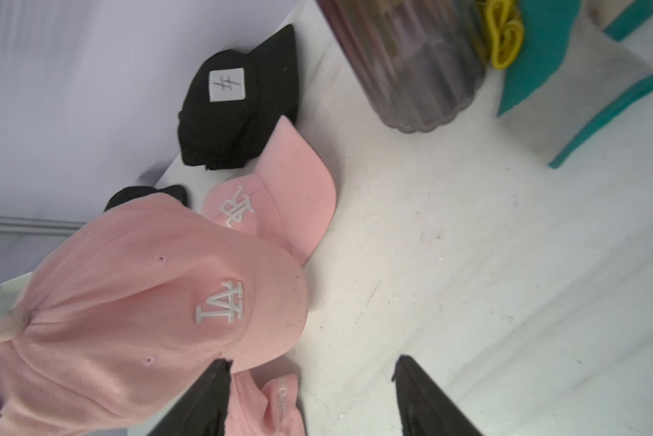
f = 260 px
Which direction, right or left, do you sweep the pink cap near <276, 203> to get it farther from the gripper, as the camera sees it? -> left
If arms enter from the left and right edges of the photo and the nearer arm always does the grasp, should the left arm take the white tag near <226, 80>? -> yes
